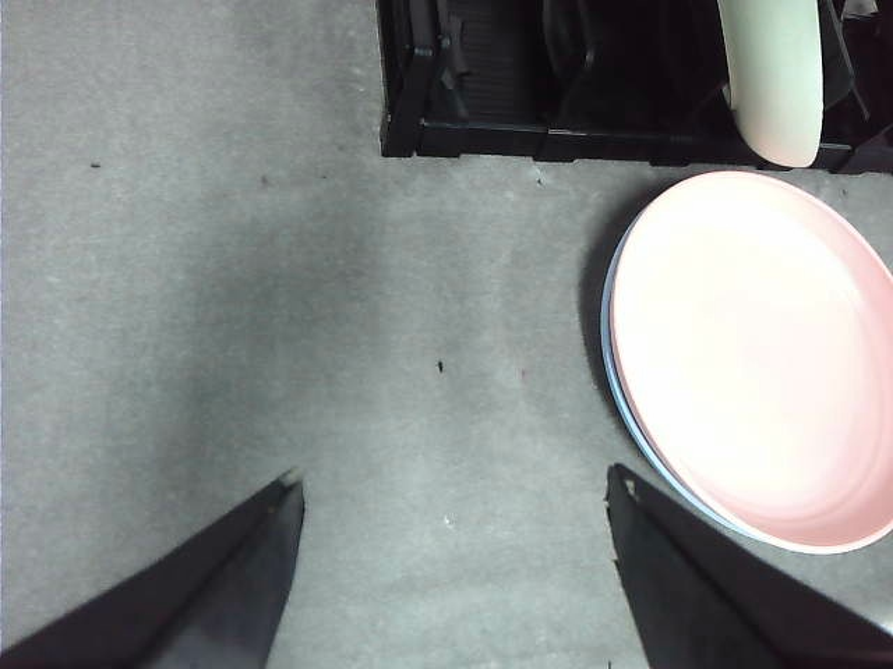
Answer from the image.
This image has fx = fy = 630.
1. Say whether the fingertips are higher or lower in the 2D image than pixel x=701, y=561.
The fingertips are higher in the 2D image.
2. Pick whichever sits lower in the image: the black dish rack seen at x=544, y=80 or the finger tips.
The finger tips are lower in the image.
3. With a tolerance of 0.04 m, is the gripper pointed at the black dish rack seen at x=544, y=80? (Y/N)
N
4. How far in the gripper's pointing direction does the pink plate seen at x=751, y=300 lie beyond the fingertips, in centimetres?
Around 24.6 cm to go.
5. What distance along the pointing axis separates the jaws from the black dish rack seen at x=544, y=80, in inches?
About 11.3 in.
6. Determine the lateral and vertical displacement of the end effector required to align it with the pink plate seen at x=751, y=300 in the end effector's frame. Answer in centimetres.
You'd move 16.9 cm right and 3.9 cm down.
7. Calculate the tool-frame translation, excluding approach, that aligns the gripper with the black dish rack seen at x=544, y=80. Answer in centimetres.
You'd move 4.9 cm right and 8.1 cm up.
